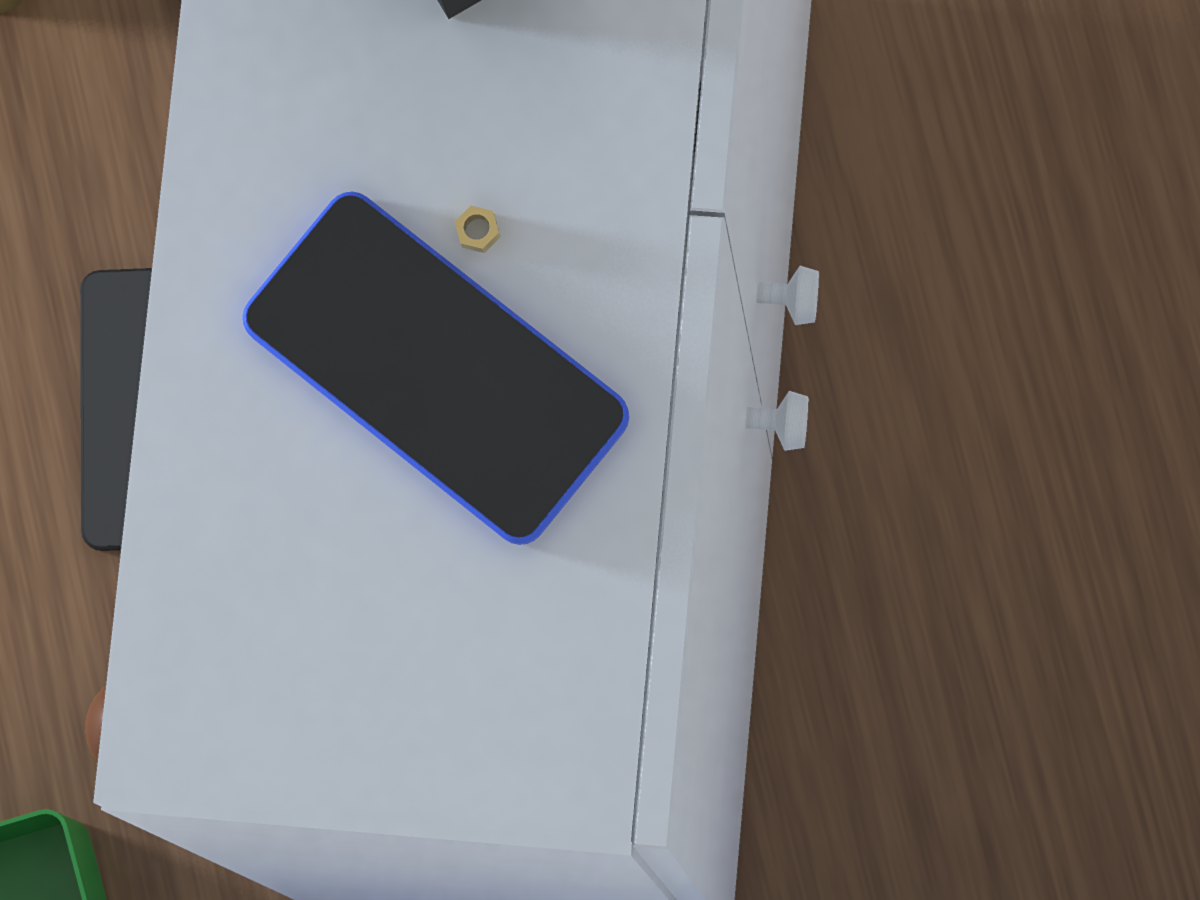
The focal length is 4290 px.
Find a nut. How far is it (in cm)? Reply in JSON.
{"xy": [482, 242], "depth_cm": 171.9}
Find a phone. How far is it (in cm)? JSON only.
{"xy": [436, 367], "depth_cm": 171.2}
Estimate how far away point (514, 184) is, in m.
1.731
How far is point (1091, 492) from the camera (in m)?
2.286
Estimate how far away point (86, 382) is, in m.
2.328
